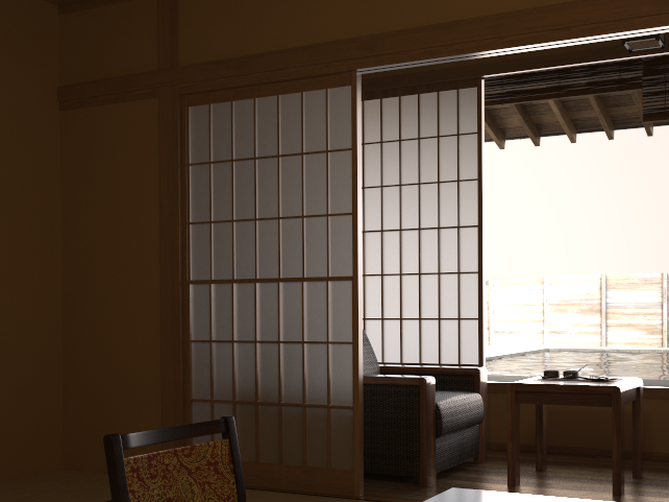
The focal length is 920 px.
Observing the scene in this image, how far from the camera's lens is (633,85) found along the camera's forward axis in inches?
211

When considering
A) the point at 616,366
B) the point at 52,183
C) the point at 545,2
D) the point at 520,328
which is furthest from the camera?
the point at 520,328

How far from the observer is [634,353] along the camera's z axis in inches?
403

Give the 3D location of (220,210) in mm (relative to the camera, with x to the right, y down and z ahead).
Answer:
(-1022, -359, 8391)

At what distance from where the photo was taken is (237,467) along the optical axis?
2.68 m

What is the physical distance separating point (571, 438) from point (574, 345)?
630 cm

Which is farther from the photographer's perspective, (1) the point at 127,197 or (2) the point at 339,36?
(1) the point at 127,197

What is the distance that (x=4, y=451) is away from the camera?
466 cm

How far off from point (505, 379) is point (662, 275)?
218 inches

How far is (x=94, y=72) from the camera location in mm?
5009

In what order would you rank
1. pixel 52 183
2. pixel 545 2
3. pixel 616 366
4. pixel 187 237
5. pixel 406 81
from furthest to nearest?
pixel 616 366 > pixel 406 81 > pixel 52 183 > pixel 187 237 > pixel 545 2

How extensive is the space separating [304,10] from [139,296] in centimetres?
165

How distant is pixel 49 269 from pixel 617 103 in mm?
4133

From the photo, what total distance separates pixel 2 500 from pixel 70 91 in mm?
2166

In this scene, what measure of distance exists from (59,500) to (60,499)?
2 centimetres

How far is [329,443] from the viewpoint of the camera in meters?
4.24

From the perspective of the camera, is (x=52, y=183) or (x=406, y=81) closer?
(x=52, y=183)

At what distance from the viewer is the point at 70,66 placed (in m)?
5.09

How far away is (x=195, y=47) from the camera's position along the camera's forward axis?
185 inches

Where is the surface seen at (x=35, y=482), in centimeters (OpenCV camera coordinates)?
(-150, 116, 462)

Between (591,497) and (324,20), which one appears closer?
(591,497)

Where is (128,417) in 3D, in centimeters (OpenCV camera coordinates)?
(-107, 87, 479)

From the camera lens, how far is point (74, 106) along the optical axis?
506 centimetres
